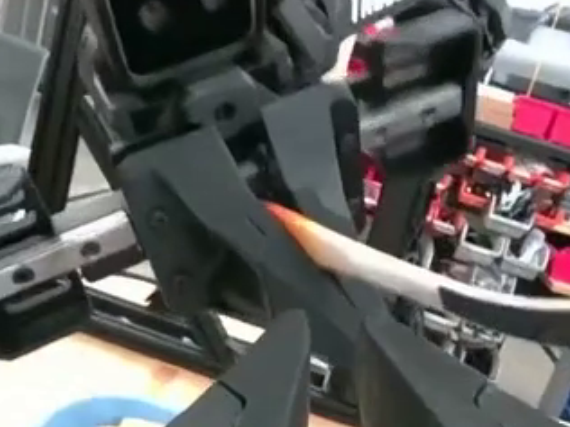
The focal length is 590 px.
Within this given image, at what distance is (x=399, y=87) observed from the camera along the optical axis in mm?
206

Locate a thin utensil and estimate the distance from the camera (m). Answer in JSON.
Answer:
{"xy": [433, 287], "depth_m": 0.119}

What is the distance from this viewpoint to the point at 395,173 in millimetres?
217

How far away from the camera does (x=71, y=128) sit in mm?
572

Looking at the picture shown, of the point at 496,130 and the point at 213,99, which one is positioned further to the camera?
the point at 496,130

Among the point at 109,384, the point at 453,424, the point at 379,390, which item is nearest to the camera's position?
the point at 453,424

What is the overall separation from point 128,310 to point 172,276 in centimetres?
50.1

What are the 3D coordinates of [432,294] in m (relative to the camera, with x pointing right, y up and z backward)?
(0.030, -0.017, -0.119)

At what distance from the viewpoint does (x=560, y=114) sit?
201.6 cm

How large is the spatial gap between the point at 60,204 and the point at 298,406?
56.9 centimetres

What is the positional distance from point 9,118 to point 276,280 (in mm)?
2126

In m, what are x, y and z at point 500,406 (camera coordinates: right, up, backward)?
(0.025, -0.023, -0.068)

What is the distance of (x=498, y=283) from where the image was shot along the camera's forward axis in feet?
6.87

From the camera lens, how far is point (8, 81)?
2.02 m

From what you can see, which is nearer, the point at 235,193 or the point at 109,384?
the point at 235,193

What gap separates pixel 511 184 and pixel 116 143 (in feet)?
6.76

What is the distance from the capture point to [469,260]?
215.1cm

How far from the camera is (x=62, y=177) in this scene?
1.913 ft
